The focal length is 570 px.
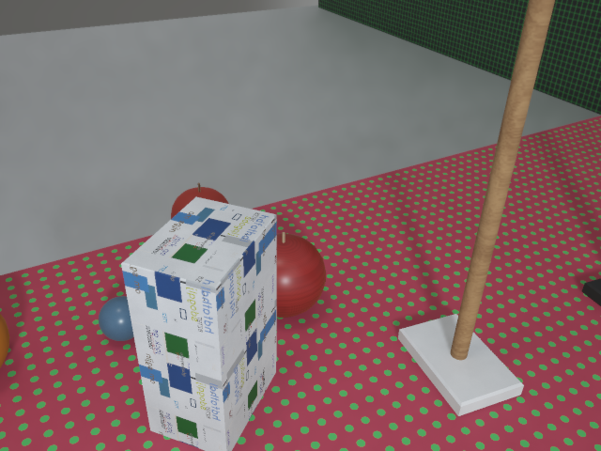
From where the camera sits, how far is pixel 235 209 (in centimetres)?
40.6

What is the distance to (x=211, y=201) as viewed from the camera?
41.6 centimetres

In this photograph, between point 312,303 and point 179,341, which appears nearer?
point 179,341

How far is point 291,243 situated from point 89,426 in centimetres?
22.2

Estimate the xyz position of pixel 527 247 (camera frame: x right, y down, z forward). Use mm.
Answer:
(263, 26, 660)

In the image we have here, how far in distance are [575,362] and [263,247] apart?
12.25 inches

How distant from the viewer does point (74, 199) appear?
2219 millimetres

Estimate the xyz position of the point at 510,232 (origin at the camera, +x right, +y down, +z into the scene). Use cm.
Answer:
(25.3, 0.8, 68.7)

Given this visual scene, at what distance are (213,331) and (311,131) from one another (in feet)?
8.425

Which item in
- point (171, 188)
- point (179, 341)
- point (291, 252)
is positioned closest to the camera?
point (179, 341)

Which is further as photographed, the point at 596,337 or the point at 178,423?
the point at 596,337

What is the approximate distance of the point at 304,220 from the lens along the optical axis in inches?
27.52

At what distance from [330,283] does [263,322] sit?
17.8 cm

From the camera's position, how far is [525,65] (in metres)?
0.351

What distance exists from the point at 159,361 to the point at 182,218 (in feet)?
0.322

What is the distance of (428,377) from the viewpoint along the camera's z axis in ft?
1.584

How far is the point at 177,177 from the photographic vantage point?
7.877 feet

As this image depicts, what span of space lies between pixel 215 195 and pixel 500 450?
373mm

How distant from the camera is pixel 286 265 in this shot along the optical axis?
0.504 m

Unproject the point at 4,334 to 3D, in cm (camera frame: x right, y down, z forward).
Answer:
(-23.8, 8.7, 45.7)

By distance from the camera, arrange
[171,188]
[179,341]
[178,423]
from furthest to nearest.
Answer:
[171,188] → [178,423] → [179,341]

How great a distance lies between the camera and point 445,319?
0.527m
